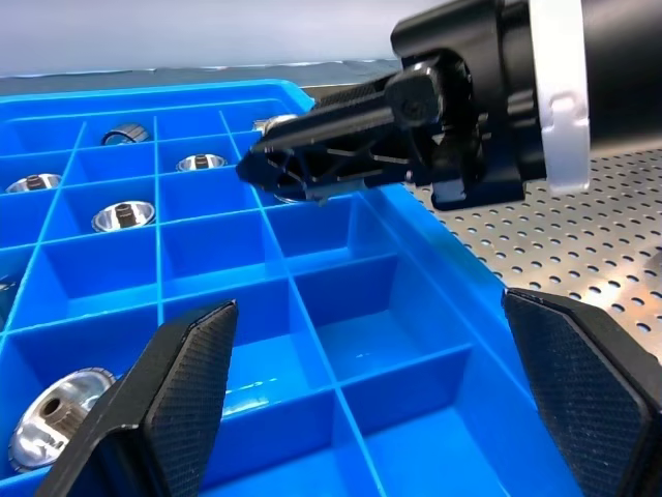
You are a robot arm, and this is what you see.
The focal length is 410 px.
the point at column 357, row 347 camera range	0.188 m
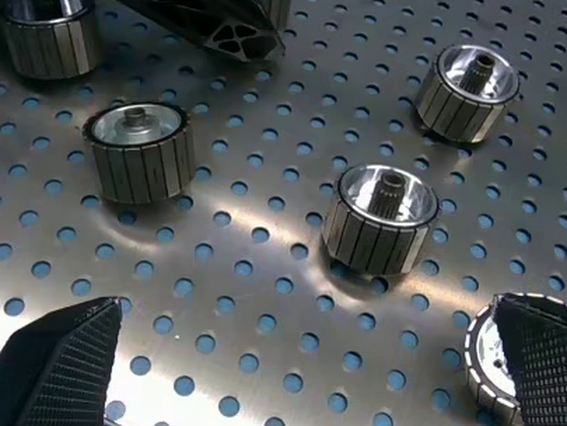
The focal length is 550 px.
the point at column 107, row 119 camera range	0.200 m
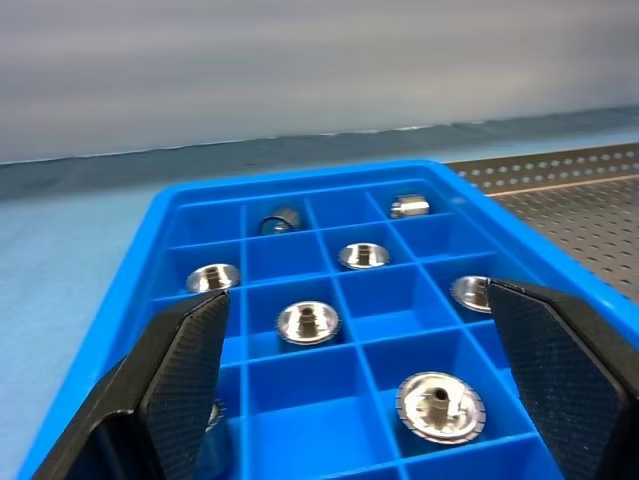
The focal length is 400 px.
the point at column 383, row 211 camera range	0.327 m
